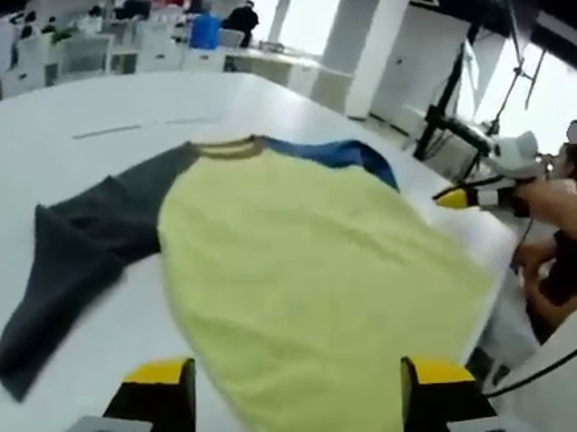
Input: Is point (x=180, y=258) or point (x=396, y=386) the nearer one? Reply in plain English.
Output: In the depth comparison of point (x=180, y=258) and point (x=396, y=386), the closer one is point (x=396, y=386).
Input: Is point (x=276, y=37) or the garment located at (x=300, y=288) the nearer one? Reply in plain English.
Output: In the depth comparison of point (x=276, y=37) and the garment located at (x=300, y=288), the closer one is the garment located at (x=300, y=288).
Input: Is point (x=512, y=249) or point (x=413, y=66) the nearer one? Reply in plain English.
Output: In the depth comparison of point (x=512, y=249) and point (x=413, y=66), the closer one is point (x=512, y=249).
Input: Is point (x=306, y=16) or point (x=503, y=256) the nearer one? Reply in plain English.
Output: In the depth comparison of point (x=306, y=16) and point (x=503, y=256), the closer one is point (x=503, y=256).
